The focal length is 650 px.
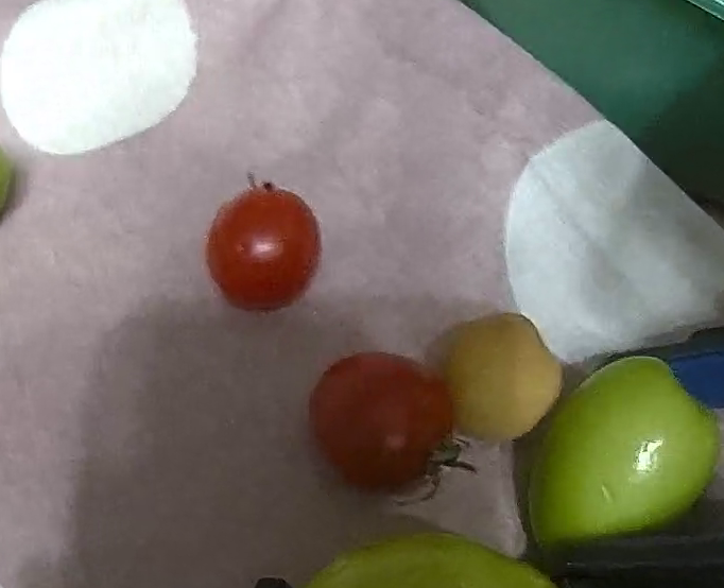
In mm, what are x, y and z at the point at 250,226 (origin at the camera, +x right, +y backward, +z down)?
(-25, -147, -16)

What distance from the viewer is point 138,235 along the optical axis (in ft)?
0.56

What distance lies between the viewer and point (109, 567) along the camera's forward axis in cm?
11.9

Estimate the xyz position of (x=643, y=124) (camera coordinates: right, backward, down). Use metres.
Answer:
(0.080, -0.175, -0.052)

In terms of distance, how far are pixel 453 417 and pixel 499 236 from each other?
0.187ft

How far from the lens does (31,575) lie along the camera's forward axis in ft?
0.38

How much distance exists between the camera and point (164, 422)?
5.50 inches

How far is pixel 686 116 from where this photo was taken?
0.16 meters

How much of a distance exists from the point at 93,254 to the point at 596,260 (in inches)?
5.13

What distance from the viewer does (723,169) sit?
17.3 centimetres

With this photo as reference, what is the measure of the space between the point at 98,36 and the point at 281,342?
5.09 inches

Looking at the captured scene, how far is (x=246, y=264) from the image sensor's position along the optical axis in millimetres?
146

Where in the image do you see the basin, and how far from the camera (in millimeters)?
(696,36), 141 millimeters

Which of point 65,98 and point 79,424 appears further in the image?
point 65,98

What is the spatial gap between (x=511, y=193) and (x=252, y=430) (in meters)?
0.09

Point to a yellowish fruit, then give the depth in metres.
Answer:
(501,377), 0.130 metres

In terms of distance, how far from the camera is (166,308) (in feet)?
0.52

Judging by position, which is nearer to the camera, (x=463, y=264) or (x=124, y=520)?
(x=124, y=520)

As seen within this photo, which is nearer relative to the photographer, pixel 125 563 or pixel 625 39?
pixel 125 563

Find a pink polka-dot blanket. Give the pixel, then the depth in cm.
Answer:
(220, 51), 21.2 cm
